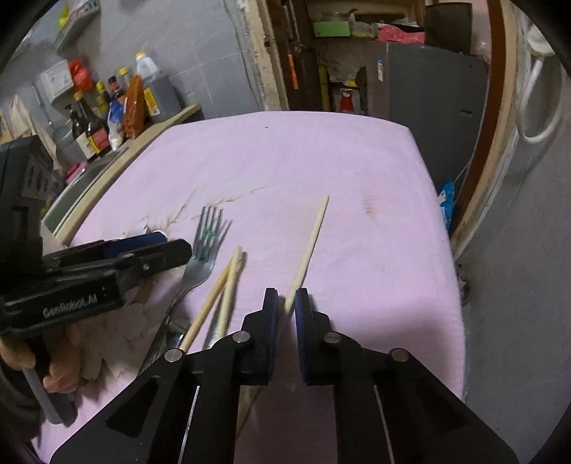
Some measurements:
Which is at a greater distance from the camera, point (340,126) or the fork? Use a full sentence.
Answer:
Of point (340,126) and the fork, the more remote from the camera is point (340,126).
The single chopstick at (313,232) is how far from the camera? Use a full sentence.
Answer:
Measured from the camera, the single chopstick at (313,232) is 0.158 metres away.
